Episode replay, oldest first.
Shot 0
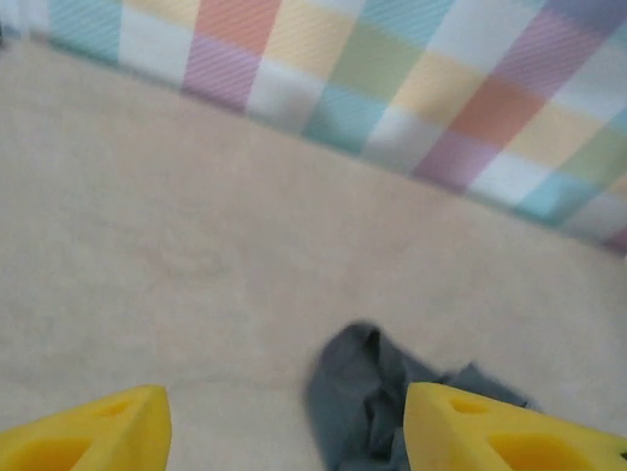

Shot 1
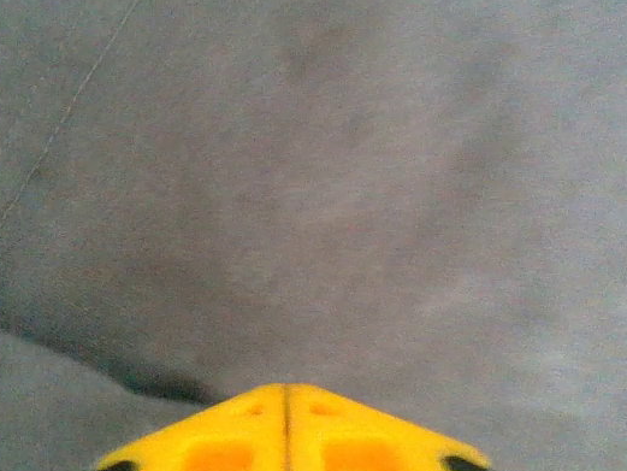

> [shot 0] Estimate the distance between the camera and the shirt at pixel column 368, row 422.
Approx. 42.9 cm.
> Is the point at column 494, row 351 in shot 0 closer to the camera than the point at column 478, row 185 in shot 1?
No.
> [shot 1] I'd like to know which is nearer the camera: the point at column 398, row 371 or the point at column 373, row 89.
The point at column 373, row 89.
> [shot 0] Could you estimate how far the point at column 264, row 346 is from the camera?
Approx. 44.6 cm.
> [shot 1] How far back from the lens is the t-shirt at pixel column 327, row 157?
Approx. 9.8 cm.
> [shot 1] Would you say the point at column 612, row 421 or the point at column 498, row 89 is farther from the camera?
The point at column 612, row 421.
